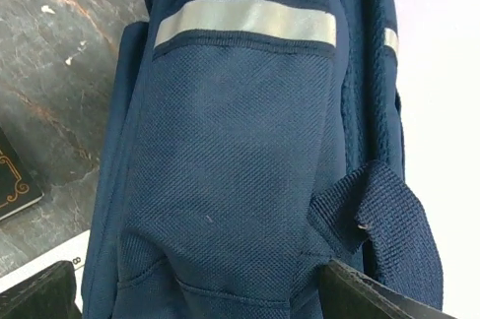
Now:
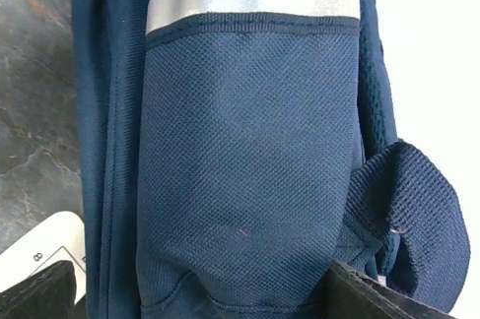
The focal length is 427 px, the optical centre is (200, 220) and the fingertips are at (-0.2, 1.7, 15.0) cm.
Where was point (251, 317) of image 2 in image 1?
[213, 302]
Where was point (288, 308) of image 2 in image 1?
[246, 299]
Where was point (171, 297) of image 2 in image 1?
[143, 276]
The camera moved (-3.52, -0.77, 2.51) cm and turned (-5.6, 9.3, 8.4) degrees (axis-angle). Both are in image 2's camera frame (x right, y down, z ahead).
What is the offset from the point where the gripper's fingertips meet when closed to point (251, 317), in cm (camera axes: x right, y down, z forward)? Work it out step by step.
In image 1: (213, 302)
Lens distortion: small
Without the rotation = (213, 302) rotated by (5.6, -9.3, -8.4) degrees = (153, 262)
Shift in x = 153 - 251 = -98 px
Pixels from centre = 153 - 200 = -47 px
Depth = (focal length * move right - pixels from centre * move ahead) / shift = (427 * (-3.52) - (-47) * 2.51) / (-98) = (-1503.04 - (-117.97)) / (-98) = -1385.07 / (-98) = 14.1 cm
Right of the camera = (x - centre x) * depth / focal length = (251 - 200) * 14.1 / 427 = 1.7 cm
Down from the camera = (y - centre y) * depth / focal length = (317 - 220) * 14.1 / 427 = 3.2 cm
From the fingertips = (right, down, depth) - fingertips = (1.7, 3.2, 14.1) - (-0.2, 1.7, 15.0) = (1.9, 1.5, -0.9) cm
Between the fingers? yes
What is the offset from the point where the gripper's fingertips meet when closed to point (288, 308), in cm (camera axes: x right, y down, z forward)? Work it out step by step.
In image 1: (246, 299)
Lens distortion: small
Without the rotation = (246, 299) rotated by (5.6, -9.3, -8.4) degrees = (184, 254)
Shift in x = 184 - 288 = -104 px
Pixels from centre = 184 - 200 = -16 px
Depth = (focal length * move right - pixels from centre * move ahead) / shift = (427 * (-3.52) - (-16) * 2.51) / (-104) = (-1503.04 - (-40.16)) / (-104) = -1462.88 / (-104) = 14.1 cm
Right of the camera = (x - centre x) * depth / focal length = (288 - 200) * 14.1 / 427 = 2.9 cm
Down from the camera = (y - centre y) * depth / focal length = (308 - 220) * 14.1 / 427 = 2.9 cm
From the fingertips = (right, down, depth) - fingertips = (2.9, 2.9, 14.1) - (-0.2, 1.7, 15.0) = (3.1, 1.2, -0.9) cm
Between the fingers? maybe
